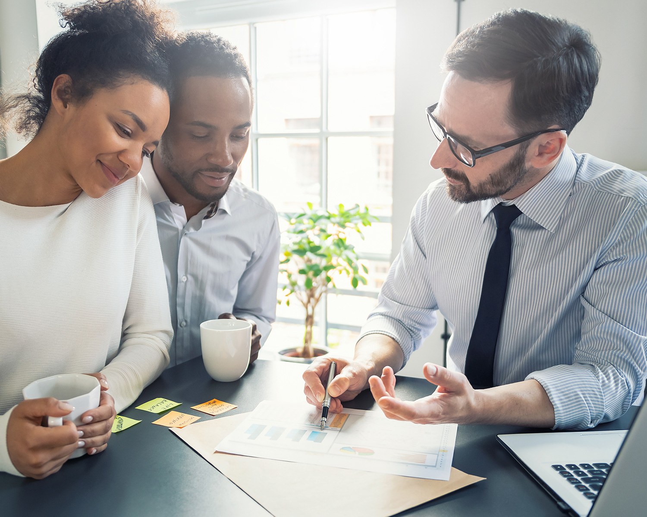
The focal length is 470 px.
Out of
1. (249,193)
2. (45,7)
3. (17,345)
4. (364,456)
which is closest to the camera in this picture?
(364,456)

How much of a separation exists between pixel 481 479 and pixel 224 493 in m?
0.36

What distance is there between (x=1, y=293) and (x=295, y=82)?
2276 mm

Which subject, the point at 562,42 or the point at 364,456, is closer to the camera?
the point at 364,456

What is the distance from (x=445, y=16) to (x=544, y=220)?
150 cm

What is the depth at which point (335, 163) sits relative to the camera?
2.78 meters

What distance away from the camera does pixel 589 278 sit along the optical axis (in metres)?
1.11

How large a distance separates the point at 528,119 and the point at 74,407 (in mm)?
1128

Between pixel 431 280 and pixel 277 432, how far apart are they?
2.37 ft

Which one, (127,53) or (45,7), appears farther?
(45,7)

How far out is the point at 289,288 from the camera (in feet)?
9.32

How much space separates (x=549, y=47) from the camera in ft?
3.64

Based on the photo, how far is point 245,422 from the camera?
84 cm

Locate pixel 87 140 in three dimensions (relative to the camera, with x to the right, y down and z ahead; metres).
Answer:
(-0.49, -0.24, 0.97)

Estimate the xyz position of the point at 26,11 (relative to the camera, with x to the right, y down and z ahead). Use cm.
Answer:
(-177, -147, 279)

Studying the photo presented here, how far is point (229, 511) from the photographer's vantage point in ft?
1.98

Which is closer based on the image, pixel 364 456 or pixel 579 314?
pixel 364 456

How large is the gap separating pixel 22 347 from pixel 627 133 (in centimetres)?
230

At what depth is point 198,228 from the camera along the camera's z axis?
1.41 metres

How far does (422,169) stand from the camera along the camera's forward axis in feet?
7.70

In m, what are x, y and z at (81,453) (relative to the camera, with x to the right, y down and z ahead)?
(-0.37, 0.30, 0.71)

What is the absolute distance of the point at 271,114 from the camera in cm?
293

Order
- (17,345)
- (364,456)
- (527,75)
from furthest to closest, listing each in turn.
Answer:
(527,75) > (17,345) > (364,456)
